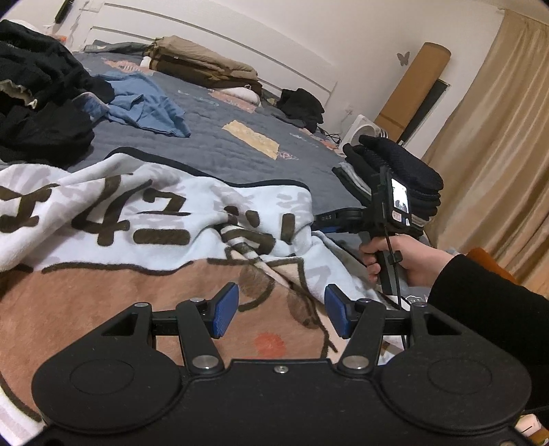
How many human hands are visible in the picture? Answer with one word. One
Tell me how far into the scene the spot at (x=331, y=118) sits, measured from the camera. ~1.9 meters
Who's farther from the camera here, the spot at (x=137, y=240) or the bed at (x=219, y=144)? the bed
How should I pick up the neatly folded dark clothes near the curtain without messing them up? Support the stack from underneath and keep it level so the folds stay in place.
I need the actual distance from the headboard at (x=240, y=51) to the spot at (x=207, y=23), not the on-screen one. ~0.3 meters
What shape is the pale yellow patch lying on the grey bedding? It is roughly rectangular.
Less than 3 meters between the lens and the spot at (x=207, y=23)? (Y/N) Y
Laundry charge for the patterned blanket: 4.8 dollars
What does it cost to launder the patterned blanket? 4.8 dollars
